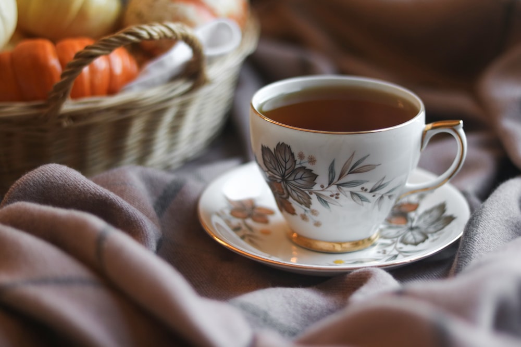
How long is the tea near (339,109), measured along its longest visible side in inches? 3.4 inches
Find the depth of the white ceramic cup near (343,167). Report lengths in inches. 15.6 inches
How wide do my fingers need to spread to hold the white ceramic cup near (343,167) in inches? 3.6 inches
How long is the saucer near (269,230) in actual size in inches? 5.7 inches
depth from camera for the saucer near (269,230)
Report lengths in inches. 17.8 inches
